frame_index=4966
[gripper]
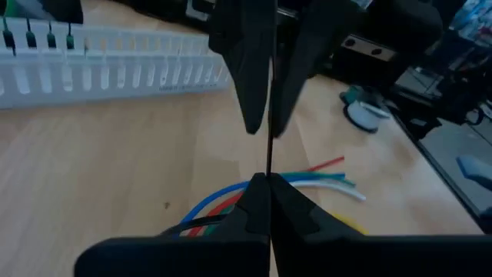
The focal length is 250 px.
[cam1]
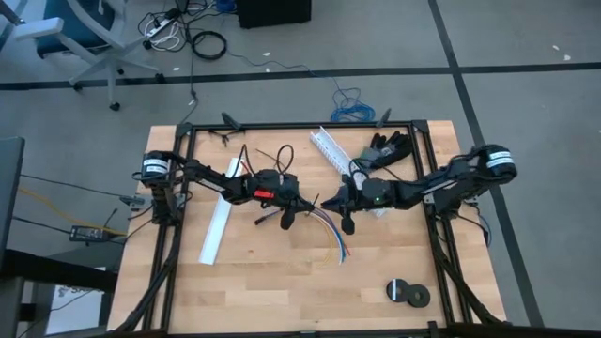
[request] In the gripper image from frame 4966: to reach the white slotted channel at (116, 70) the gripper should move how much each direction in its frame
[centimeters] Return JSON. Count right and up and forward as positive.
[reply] {"right_cm": -12.8, "up_cm": 3.9, "forward_cm": 13.3}
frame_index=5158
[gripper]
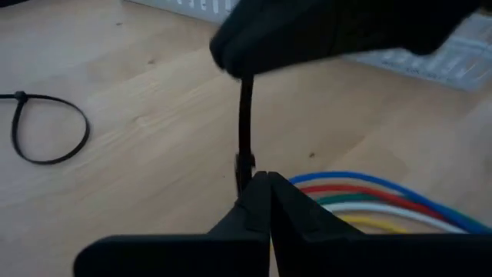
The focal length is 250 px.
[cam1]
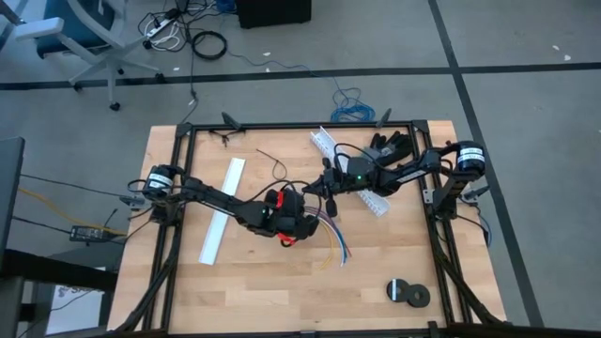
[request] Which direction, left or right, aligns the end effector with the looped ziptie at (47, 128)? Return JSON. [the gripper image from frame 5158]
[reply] {"estimate": "left"}
